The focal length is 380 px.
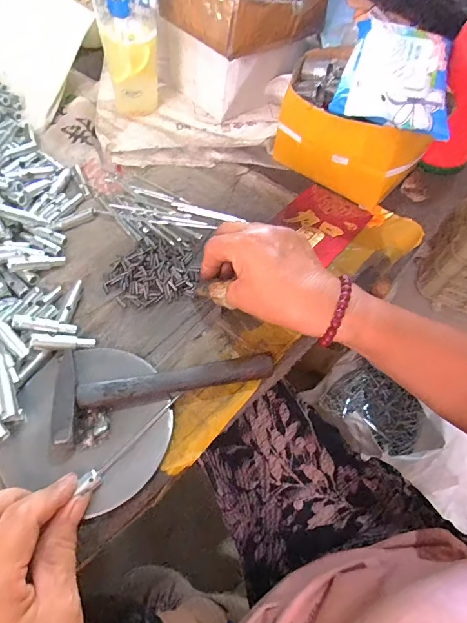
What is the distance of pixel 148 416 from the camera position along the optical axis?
29.5 cm

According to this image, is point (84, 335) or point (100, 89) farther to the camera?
point (100, 89)

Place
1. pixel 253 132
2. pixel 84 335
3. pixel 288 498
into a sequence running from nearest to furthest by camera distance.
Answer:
pixel 84 335
pixel 288 498
pixel 253 132

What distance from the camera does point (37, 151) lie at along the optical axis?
44.8 centimetres

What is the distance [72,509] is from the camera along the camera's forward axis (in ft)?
0.808

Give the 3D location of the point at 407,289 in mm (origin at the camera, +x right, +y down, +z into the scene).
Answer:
(537, -69, 1158)

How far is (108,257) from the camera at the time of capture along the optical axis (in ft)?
1.295

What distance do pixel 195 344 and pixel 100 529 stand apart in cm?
15.8

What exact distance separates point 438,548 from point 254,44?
22.81 inches

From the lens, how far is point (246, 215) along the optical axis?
17.23 inches

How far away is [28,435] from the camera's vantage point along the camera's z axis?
0.289m

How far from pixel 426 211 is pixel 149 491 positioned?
433mm

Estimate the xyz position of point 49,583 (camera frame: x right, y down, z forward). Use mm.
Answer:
(-106, 156, 216)

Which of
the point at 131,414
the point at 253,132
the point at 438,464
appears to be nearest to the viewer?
the point at 131,414

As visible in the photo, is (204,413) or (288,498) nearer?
(204,413)

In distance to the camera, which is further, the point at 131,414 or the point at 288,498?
the point at 288,498

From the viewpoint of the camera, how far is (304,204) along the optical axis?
45.2 centimetres

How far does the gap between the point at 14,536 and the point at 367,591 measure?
10.28 inches

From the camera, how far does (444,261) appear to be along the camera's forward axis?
1031mm

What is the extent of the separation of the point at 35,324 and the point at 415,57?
0.443 metres

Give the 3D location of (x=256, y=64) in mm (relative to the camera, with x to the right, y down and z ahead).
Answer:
(29, -312, 475)

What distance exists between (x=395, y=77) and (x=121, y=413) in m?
0.400

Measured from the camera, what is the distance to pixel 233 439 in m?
0.407
